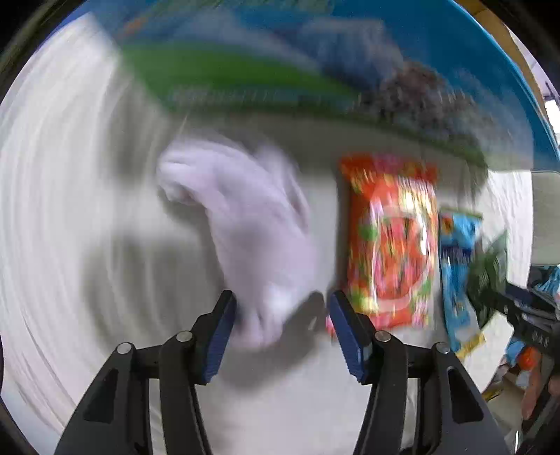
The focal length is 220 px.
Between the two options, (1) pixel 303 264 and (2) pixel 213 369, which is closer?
(2) pixel 213 369

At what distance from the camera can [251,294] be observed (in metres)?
0.106

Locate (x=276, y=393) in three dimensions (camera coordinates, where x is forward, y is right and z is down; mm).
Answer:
(130, -6, 120)

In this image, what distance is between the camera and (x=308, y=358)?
0.440 ft

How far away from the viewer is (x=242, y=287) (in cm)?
10.7

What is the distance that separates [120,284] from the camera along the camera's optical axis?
0.377ft

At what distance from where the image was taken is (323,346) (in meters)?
0.136

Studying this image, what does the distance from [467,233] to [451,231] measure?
0.86 inches

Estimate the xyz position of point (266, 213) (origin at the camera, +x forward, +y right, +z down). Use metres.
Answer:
(0.107, -0.009, -0.011)

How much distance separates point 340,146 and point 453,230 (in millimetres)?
129

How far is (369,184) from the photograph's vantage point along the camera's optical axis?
5.12 inches

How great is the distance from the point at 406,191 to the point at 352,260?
0.062 meters

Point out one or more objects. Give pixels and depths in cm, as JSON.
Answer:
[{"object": "pale lilac cloth", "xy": [259, 238], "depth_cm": 10.6}, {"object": "red snack bag", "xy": [392, 245], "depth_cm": 13.0}, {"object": "blue packet", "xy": [459, 266], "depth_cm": 15.3}]

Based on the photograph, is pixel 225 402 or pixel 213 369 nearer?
pixel 213 369

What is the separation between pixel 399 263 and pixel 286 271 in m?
0.080

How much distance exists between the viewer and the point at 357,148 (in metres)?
0.147

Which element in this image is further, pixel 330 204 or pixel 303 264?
pixel 330 204

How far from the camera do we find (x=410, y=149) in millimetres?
155
